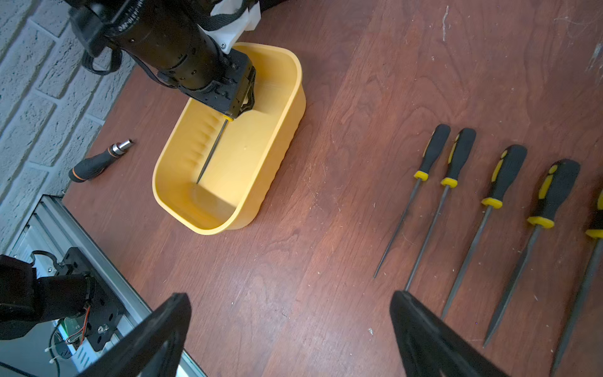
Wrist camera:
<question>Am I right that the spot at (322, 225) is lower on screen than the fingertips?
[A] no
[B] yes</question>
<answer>[A] no</answer>
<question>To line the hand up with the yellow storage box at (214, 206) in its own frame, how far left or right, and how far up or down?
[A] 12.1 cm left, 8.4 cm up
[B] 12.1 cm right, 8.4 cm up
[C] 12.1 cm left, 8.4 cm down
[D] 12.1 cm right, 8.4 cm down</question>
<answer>[C] 12.1 cm left, 8.4 cm down</answer>
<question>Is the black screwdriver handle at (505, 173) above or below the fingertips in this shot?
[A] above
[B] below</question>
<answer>[A] above</answer>
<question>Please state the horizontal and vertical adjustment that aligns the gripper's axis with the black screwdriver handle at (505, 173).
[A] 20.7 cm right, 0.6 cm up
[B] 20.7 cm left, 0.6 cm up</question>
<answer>[A] 20.7 cm right, 0.6 cm up</answer>
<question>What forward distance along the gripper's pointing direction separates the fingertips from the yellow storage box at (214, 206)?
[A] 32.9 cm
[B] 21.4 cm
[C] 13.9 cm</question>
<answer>[B] 21.4 cm</answer>
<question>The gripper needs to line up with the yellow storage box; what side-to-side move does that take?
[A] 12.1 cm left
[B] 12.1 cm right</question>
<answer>[A] 12.1 cm left</answer>
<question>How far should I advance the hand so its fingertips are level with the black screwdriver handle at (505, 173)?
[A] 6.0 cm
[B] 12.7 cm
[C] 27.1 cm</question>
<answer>[B] 12.7 cm</answer>
